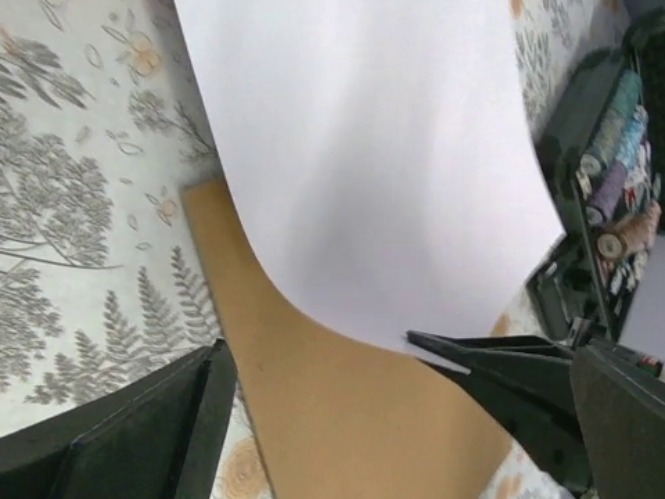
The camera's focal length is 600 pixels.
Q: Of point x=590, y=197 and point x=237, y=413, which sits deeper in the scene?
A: point x=590, y=197
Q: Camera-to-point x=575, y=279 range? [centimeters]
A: roughly 64.0 cm
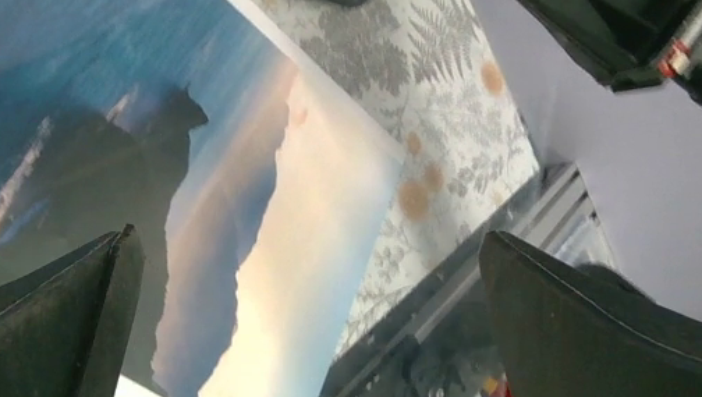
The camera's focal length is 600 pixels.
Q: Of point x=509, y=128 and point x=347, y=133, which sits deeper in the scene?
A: point x=509, y=128
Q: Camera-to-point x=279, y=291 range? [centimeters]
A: roughly 43.4 cm
